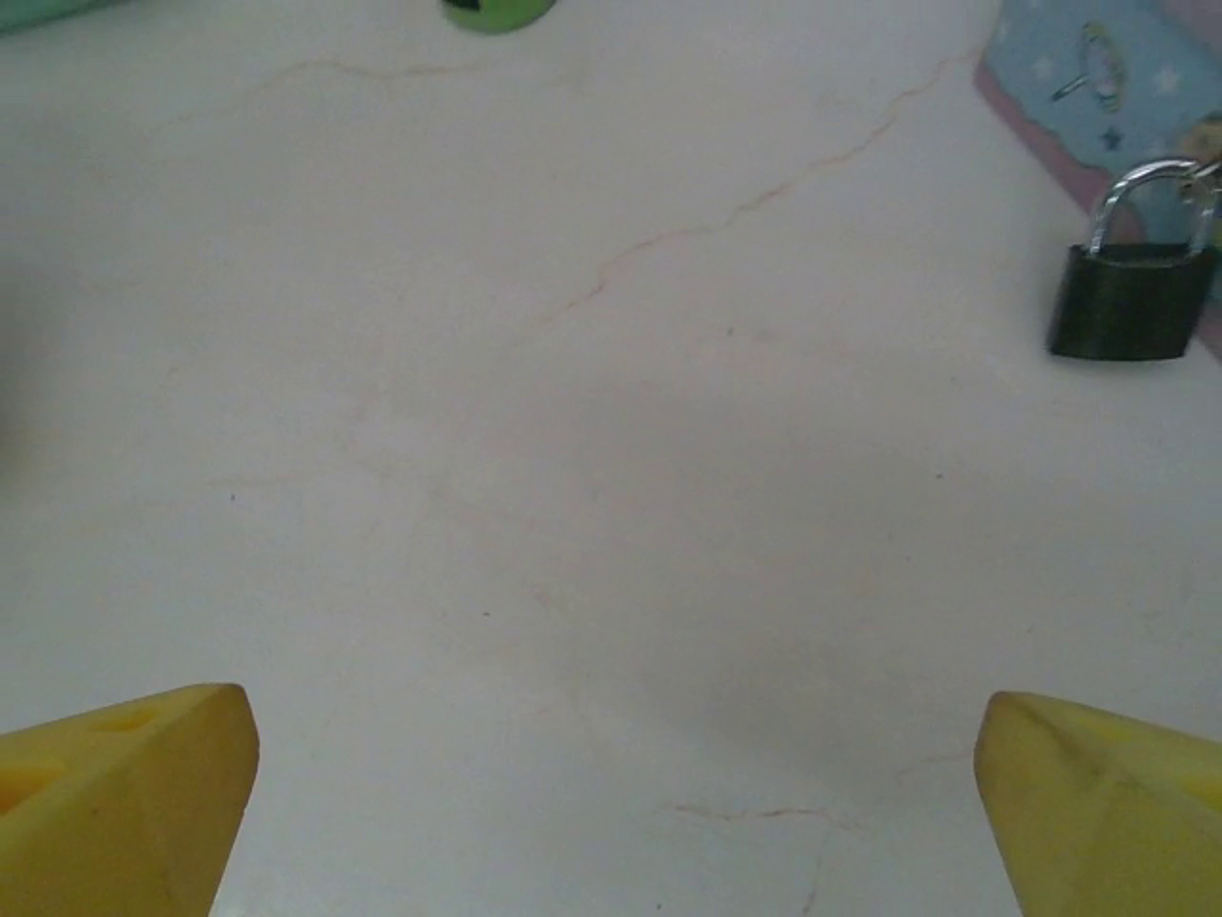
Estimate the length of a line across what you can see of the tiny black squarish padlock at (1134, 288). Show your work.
True size: about 5.0 cm
Edge pixels: (1118, 360), (1165, 159)
Size in pixels = sqrt((1165 - 1118)^2 + (360 - 159)^2) = 206 px
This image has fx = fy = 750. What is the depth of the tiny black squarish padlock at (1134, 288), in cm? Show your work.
Depth = focal length * true size / size in pixels = 750 * 5.0 / 206 = 18.2 cm
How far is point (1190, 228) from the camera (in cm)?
18.1
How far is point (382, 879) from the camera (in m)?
0.19
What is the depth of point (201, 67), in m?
0.29
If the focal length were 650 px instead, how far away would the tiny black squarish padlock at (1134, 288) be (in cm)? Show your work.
Depth = focal length * true size / size in pixels = 650 * 5.0 / 206 = 15.8 cm
